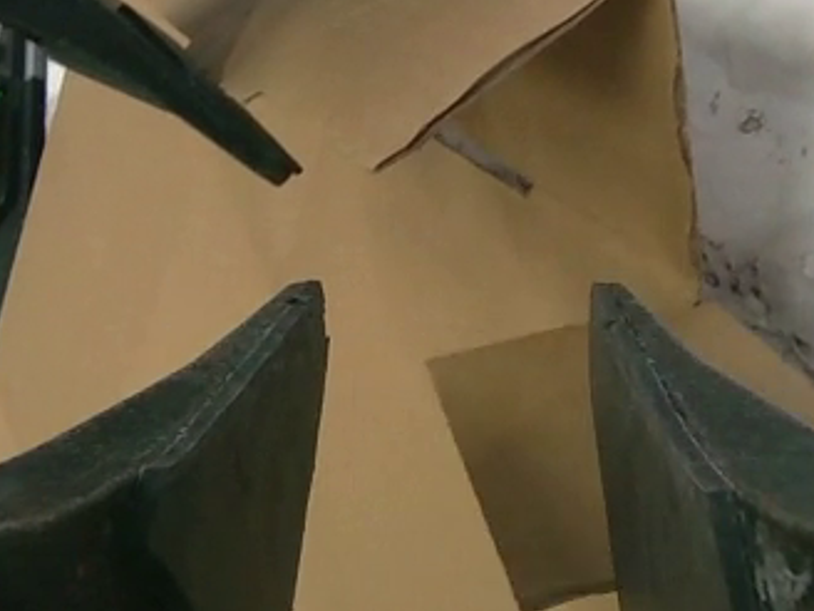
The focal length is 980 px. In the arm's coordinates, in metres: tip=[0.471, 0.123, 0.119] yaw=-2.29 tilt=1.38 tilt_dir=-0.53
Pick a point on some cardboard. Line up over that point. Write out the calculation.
Cardboard: pixel (470, 85)
Spot straight below the gripper: (786, 405)
Gap right in the image ~ 0.011 m (measured in the arm's xy plane; from this camera angle, the point appears left of the landing spot)
Gap up in the image ~ 0.033 m
Image right, in the arm's axes = (cos(yaw), sin(yaw)) = (cos(-2.29), sin(-2.29)) = (-0.659, -0.752)
Image up, in the arm's axes = (-sin(yaw), cos(yaw)) = (0.752, -0.659)
Move = gap right * image right + gap up * image up = 0.011 * (-0.659, -0.752) + 0.033 * (0.752, -0.659) = (0.018, -0.030) m
Target = tip + move = (0.471, 0.123) + (0.018, -0.030) = (0.489, 0.093) m
Distance to move = sqrt(0.018**2 + (-0.030)**2) = 0.035 m
Lined up already (within 0.02 m)? 0.035 >= 0.02, so no
